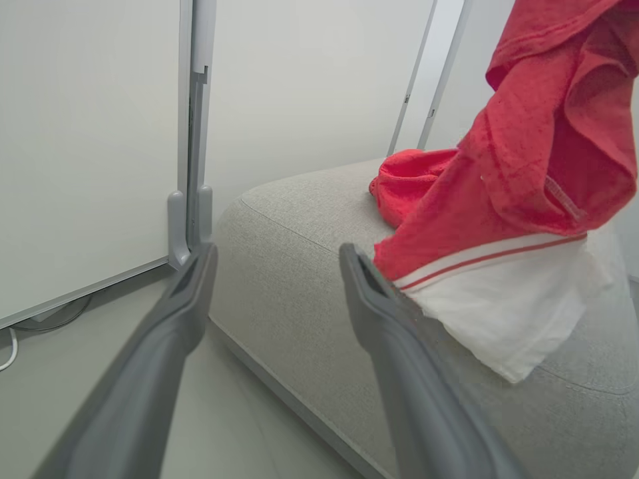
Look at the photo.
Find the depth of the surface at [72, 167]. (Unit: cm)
About 48.8 centimetres.
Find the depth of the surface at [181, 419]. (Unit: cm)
About 50.1 centimetres.
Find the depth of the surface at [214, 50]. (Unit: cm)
About 60.9 centimetres.
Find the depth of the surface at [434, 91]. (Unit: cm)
About 134.5 centimetres.
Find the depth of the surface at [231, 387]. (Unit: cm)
About 57.0 centimetres.
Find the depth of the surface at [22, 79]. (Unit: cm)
About 38.9 centimetres.
